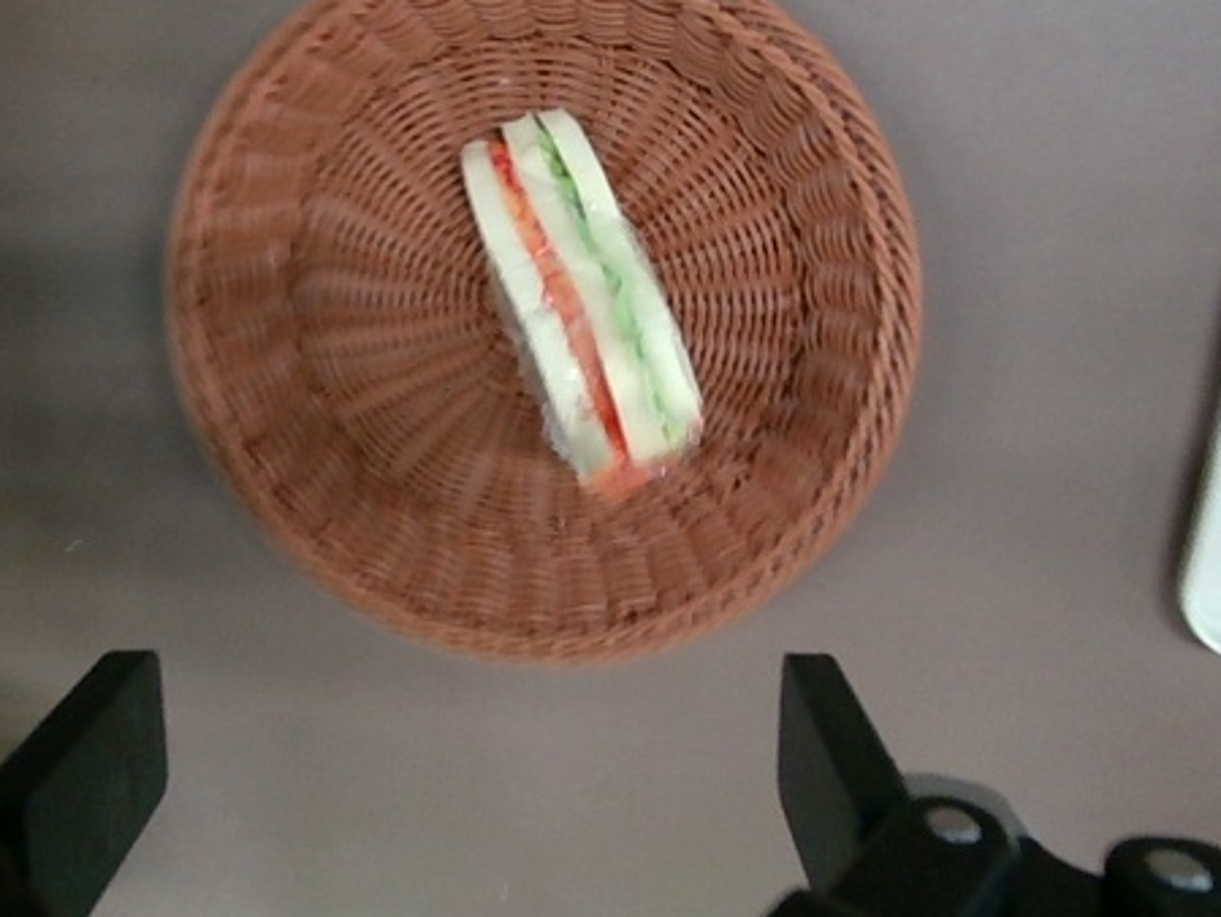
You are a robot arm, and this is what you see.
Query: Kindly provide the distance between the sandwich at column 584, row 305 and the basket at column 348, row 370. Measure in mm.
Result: ~146 mm
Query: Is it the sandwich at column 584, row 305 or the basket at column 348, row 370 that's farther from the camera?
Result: the basket
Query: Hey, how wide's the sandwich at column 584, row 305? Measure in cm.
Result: ~5.2 cm
